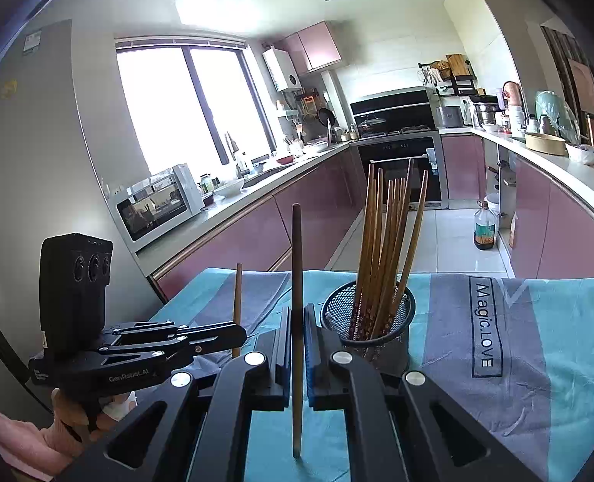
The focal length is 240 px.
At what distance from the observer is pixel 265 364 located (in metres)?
0.08

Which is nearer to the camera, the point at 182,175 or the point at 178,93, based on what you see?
the point at 182,175

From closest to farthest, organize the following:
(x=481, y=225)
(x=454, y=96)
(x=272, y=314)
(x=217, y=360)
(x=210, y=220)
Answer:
(x=217, y=360) → (x=272, y=314) → (x=210, y=220) → (x=481, y=225) → (x=454, y=96)

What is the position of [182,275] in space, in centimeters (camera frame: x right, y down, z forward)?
(-40.5, 11.5, 75.8)

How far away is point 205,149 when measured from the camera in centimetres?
169.1

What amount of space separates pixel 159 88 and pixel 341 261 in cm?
199.6

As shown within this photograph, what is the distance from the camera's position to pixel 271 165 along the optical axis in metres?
1.88

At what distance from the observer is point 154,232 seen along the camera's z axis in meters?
0.85

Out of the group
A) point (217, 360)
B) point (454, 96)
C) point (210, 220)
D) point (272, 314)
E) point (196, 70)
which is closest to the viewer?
point (217, 360)

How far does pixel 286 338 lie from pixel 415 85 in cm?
286.9

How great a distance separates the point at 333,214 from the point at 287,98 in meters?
1.52

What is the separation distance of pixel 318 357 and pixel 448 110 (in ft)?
7.98

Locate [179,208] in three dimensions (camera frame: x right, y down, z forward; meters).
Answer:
(-0.520, -0.150, 0.949)

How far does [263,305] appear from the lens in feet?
1.37

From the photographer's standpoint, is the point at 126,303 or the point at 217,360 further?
the point at 126,303

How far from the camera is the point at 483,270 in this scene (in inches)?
45.94

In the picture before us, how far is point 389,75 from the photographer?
2026 millimetres

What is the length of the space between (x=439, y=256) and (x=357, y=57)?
2.35 meters

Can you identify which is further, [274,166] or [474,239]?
[274,166]

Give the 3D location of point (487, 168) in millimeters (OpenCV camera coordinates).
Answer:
(1550, -628, 1403)

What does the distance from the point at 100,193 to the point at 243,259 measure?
655mm

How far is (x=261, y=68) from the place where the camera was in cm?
202.9

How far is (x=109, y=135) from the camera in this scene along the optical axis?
95.9 cm
